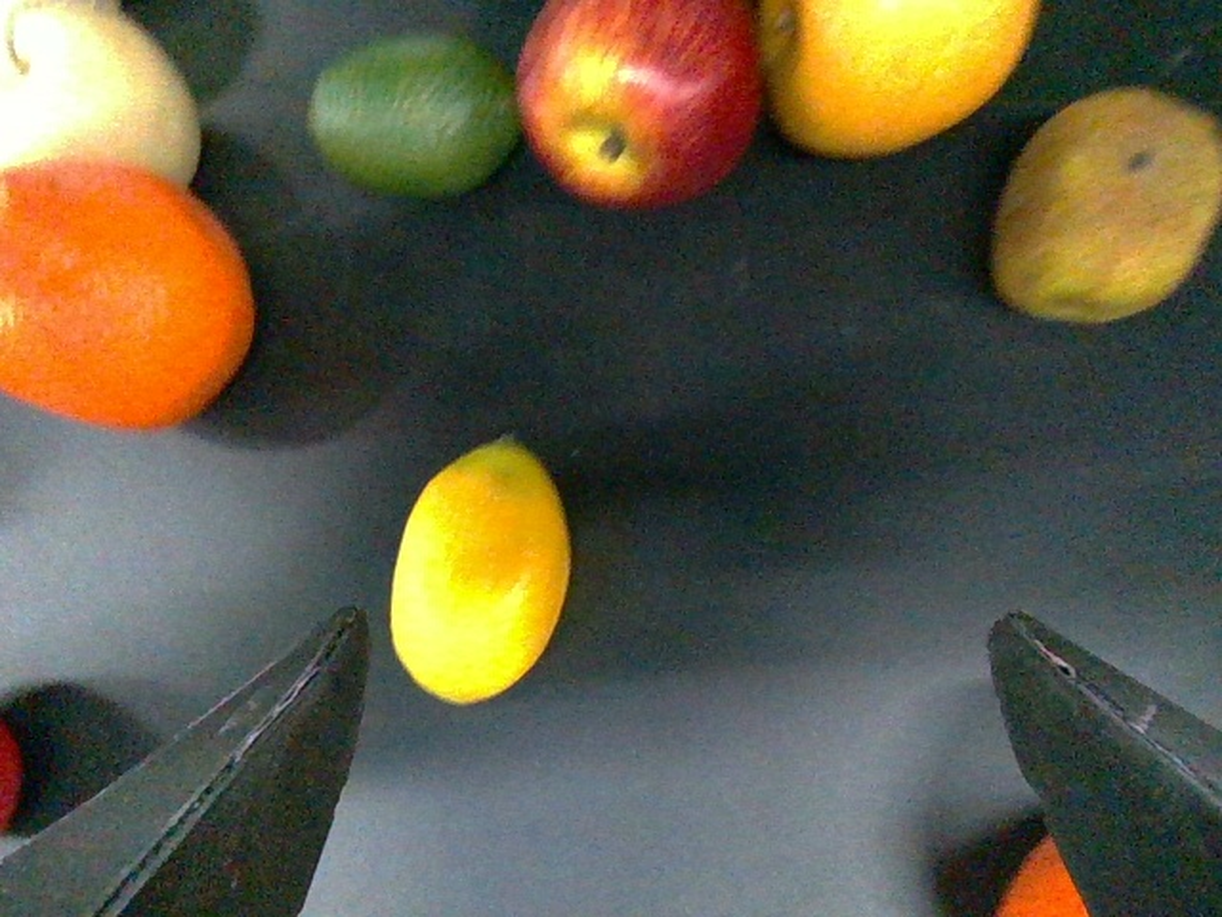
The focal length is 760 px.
How far should the jaws open to grab the lemon at x=482, y=568?
Answer: 54 millimeters.
Please, the length of the lemon at x=482, y=568?
Answer: 86 millimeters.
depth from camera for the orange-yellow fruit at x=871, y=77
Answer: 237 millimeters.
